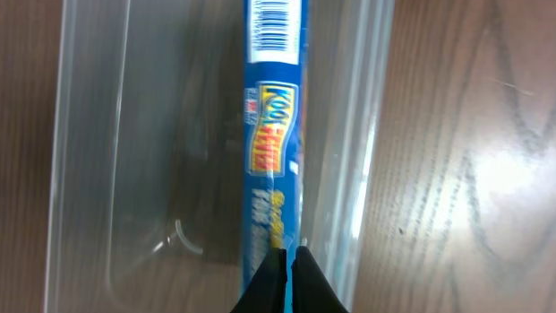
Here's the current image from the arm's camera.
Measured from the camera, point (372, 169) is 210 mm away.
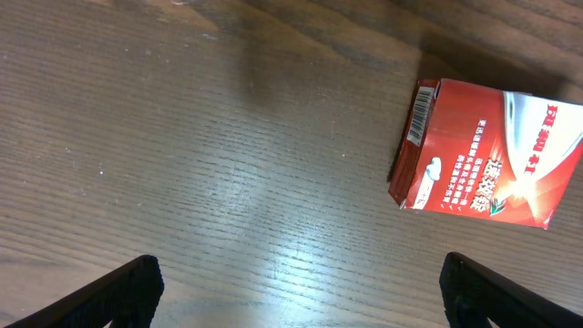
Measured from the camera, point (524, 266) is 211 mm away.
